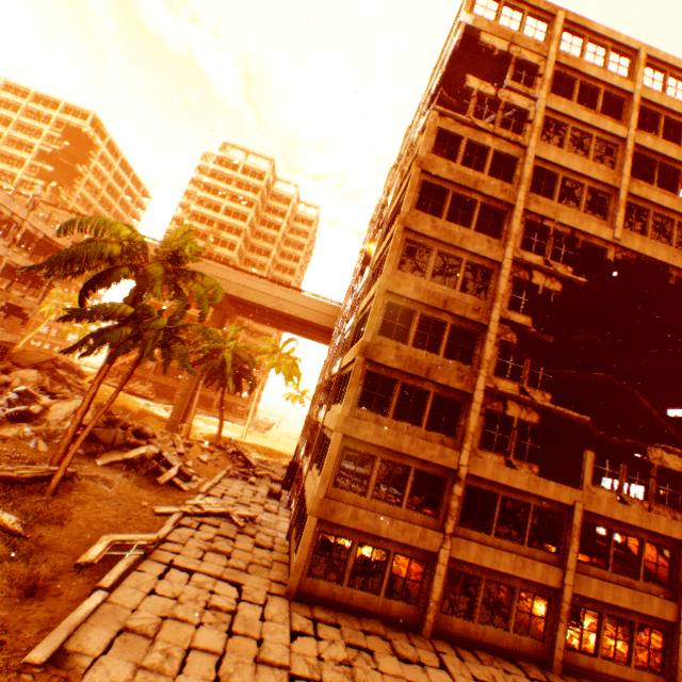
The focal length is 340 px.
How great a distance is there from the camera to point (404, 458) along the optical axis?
13.0 meters

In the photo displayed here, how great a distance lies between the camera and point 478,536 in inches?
507

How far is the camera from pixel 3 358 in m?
28.4

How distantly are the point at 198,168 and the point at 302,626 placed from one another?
77.5 m

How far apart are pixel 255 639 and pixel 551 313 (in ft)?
84.8

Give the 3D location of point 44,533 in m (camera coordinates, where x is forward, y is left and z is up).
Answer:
(10.98, 9.55, -6.19)

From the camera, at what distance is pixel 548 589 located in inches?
507

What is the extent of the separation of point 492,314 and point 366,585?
1174 centimetres

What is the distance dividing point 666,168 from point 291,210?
62.2m

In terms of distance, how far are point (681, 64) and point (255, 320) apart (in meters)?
47.4

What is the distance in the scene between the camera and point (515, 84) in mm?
17047

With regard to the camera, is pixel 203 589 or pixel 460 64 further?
pixel 460 64

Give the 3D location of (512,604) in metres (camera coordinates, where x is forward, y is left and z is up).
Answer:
(12.64, -6.34, -9.78)

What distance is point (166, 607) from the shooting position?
924cm

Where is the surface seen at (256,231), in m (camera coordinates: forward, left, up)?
(67.00, 16.65, 21.46)

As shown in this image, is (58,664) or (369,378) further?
(369,378)

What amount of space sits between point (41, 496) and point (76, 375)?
856 inches

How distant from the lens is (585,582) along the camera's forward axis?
13.0 meters

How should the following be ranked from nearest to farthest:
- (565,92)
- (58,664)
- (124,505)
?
(58,664)
(124,505)
(565,92)

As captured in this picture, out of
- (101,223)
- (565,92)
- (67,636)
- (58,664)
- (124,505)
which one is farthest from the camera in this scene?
(565,92)

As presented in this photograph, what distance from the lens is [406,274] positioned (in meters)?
14.4

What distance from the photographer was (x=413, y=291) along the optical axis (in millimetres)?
14211

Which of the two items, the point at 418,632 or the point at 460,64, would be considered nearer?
the point at 418,632
